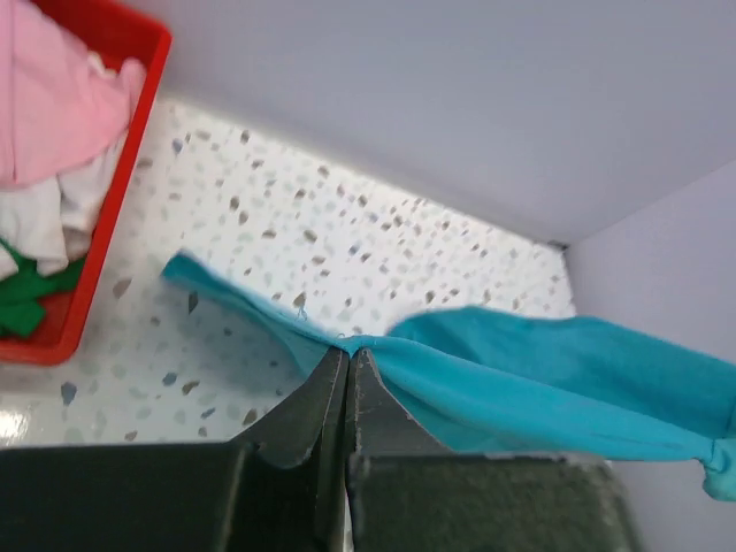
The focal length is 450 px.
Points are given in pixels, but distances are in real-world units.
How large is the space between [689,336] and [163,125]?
916 mm

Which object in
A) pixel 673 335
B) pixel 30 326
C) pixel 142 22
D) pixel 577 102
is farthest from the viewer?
pixel 673 335

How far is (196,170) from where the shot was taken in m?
0.583

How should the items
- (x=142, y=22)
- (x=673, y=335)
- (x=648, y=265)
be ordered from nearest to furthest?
(x=142, y=22)
(x=673, y=335)
(x=648, y=265)

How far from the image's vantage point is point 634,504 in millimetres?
799

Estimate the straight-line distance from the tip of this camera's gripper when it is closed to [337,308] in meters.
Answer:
0.473

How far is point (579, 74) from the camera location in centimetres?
62.2

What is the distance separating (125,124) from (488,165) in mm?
559

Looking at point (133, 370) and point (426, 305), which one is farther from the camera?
point (426, 305)

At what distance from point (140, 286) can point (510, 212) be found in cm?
69.7

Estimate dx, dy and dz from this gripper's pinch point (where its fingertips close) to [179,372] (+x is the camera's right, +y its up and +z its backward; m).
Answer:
(-0.200, -0.074, -0.327)

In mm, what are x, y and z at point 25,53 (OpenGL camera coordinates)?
(-341, 220, -433)

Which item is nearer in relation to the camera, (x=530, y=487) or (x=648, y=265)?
(x=530, y=487)

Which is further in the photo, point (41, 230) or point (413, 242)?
point (413, 242)

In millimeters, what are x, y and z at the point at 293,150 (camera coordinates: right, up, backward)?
(-126, 200, -691)

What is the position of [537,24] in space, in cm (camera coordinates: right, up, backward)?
(20.3, 31.9, -55.5)

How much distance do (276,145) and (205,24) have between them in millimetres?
181

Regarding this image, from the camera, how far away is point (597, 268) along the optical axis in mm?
980

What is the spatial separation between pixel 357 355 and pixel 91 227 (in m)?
0.418

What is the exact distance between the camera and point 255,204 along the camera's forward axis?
2.012 ft

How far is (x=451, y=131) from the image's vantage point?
28.06 inches

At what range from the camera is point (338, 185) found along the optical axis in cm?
71.3

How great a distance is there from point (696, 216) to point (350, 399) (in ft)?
3.161

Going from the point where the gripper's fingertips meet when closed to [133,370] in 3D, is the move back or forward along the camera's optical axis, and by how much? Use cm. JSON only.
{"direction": "forward", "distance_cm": 30.5}

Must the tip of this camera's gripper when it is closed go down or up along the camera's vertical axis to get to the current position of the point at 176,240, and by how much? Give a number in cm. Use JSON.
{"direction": "up", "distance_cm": 7.1}

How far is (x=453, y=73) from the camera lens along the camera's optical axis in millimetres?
616

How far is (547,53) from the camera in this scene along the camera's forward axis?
23.31 inches
